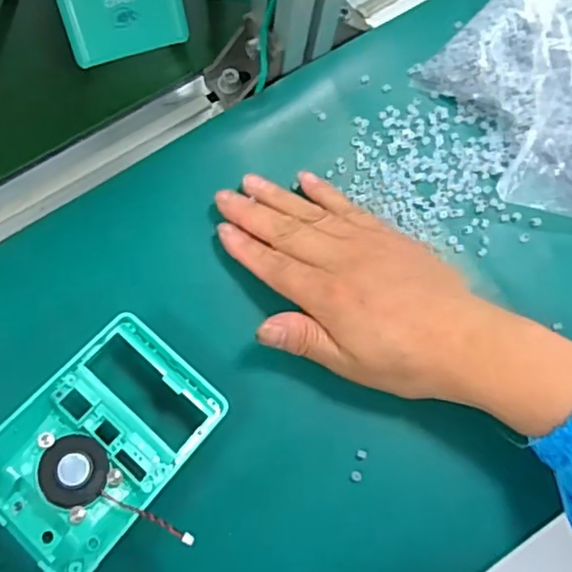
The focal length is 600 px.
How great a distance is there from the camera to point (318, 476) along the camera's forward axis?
0.343m

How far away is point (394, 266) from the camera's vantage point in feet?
1.083

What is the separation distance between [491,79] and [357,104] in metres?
0.083

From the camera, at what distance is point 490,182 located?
1.299 feet

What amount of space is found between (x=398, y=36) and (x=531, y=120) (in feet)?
0.348

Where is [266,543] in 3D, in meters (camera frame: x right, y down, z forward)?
(-0.012, 0.136, 0.330)

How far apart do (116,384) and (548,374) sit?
22.4cm

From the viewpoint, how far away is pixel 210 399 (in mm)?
323

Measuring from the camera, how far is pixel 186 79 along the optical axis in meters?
0.401

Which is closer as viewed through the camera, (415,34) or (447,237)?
(447,237)

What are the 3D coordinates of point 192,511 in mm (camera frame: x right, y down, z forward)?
(-51, 118, 321)

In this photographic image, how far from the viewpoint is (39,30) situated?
0.410m

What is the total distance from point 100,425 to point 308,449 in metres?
0.116

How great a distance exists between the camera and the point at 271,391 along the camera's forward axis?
346mm

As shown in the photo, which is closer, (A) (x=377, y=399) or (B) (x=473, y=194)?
(A) (x=377, y=399)

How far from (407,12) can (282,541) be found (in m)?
0.356

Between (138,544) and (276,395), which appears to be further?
(276,395)

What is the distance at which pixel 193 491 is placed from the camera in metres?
0.324

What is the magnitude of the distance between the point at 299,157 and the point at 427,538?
0.758 ft

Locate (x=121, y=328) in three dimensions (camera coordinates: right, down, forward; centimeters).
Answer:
(-9.2, 2.3, 32.5)

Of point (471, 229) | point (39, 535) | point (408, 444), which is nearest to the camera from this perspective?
point (39, 535)

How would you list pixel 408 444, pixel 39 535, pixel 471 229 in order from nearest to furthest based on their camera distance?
pixel 39 535 < pixel 408 444 < pixel 471 229

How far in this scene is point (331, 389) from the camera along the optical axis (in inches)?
13.82
